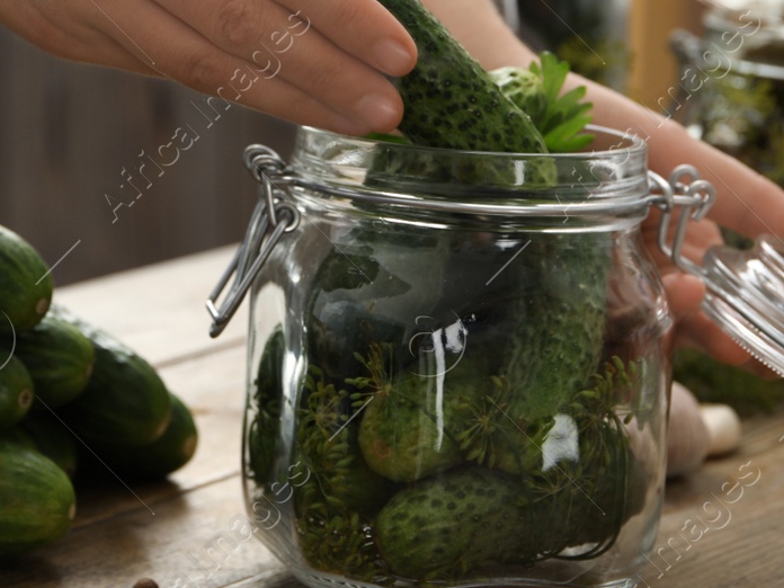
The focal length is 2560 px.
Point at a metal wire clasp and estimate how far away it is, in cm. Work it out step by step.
Location: (256, 237)
Opposite edges: (214, 337), (283, 157)
Span in pixels = √((283 − 214)² + (337 − 157)²) = 193 px
Real span ≈ 4.8 cm
Distance from the camera = focal length × real span ÷ span in pixels = 2560 × 4.8 ÷ 193 = 63.7 cm
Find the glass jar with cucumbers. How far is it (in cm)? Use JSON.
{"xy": [517, 339], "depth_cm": 57.5}
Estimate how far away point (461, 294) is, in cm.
57.8
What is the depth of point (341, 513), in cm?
58.8
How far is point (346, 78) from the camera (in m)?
0.579
